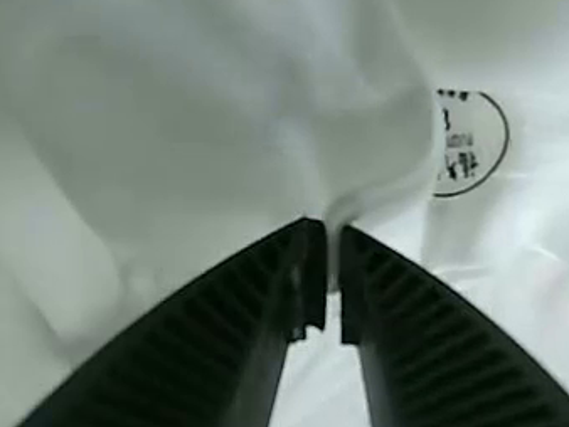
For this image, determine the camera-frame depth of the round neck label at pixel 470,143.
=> 14.8 cm.
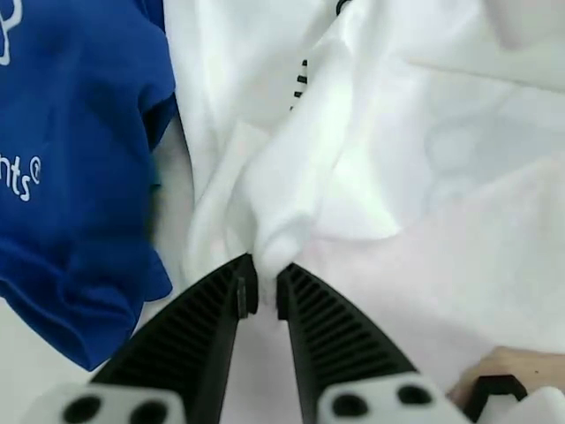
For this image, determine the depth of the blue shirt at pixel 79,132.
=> 15.3 cm.
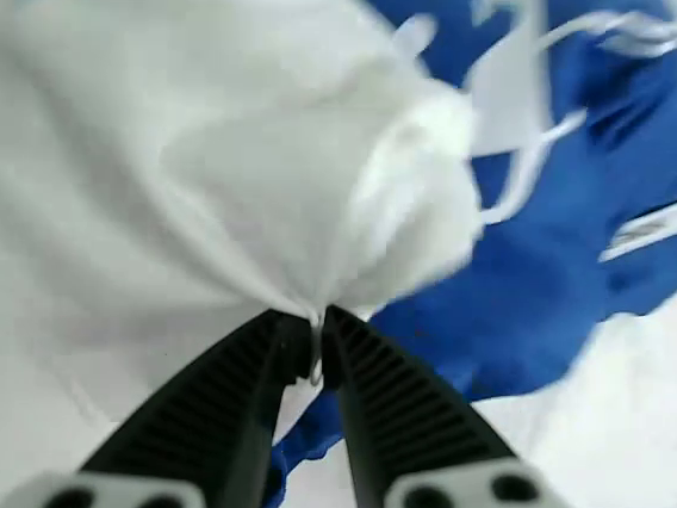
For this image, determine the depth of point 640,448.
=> 22.3 cm.
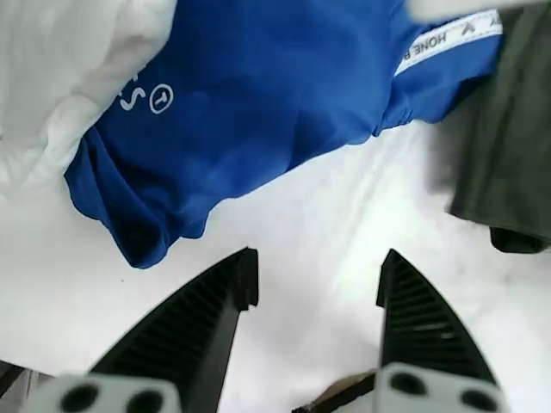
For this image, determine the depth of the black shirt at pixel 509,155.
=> 19.0 cm.
